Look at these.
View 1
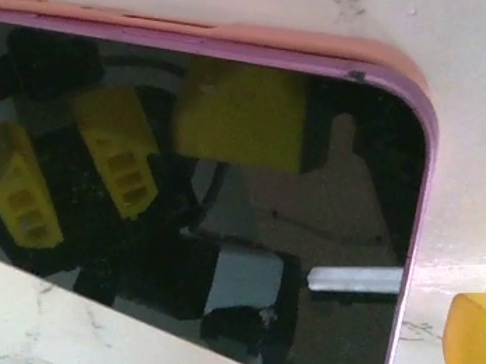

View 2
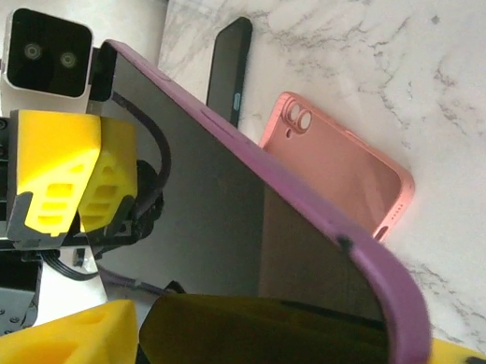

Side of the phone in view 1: left.
